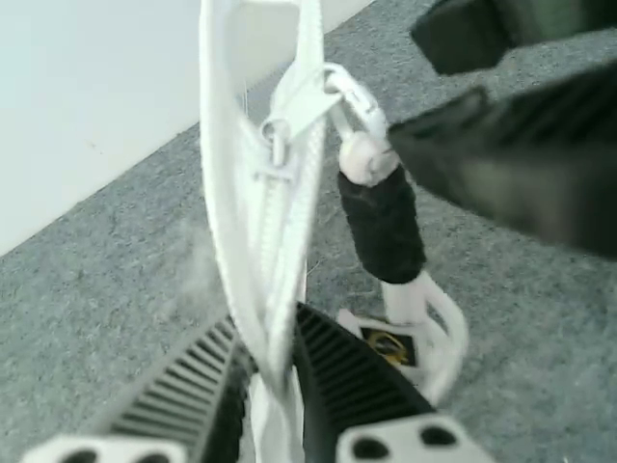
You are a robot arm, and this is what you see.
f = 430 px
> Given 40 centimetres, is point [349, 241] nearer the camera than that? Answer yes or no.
yes
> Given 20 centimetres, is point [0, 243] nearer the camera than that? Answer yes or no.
no
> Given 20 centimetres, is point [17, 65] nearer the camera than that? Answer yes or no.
no
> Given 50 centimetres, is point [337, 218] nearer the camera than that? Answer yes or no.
yes
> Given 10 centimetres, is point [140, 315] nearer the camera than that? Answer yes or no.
no
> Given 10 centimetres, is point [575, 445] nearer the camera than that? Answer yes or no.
no
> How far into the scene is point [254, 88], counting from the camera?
~43.8 centimetres
